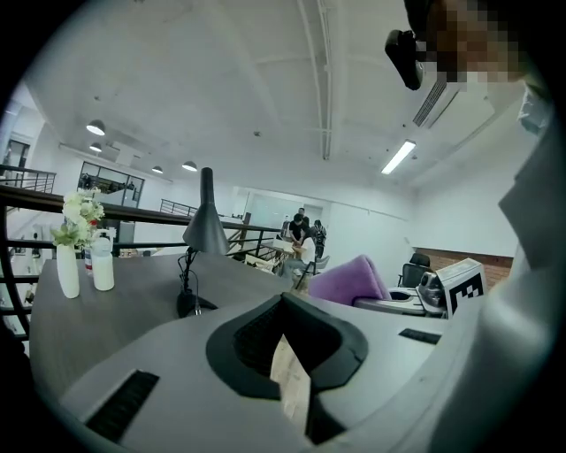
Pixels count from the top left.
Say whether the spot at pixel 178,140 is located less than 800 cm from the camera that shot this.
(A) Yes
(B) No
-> A
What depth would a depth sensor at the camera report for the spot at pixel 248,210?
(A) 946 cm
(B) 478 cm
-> B
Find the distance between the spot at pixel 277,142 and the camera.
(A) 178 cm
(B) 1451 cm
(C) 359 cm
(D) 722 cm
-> C
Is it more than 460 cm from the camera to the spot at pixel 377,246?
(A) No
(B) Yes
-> A
